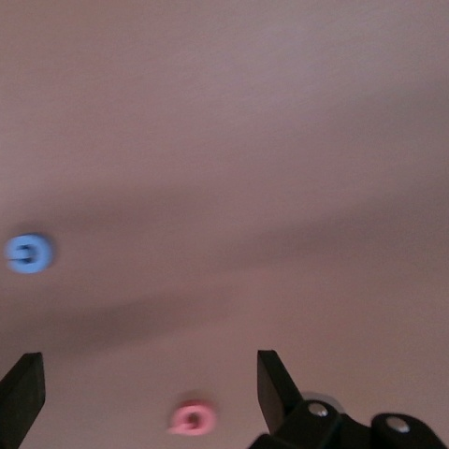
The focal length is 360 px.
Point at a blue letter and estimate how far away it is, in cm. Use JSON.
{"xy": [29, 253], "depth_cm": 28.1}
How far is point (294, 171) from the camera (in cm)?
27.1
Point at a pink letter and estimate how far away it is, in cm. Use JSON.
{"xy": [193, 418], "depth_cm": 32.2}
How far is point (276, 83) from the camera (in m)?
0.26
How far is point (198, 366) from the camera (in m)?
0.31
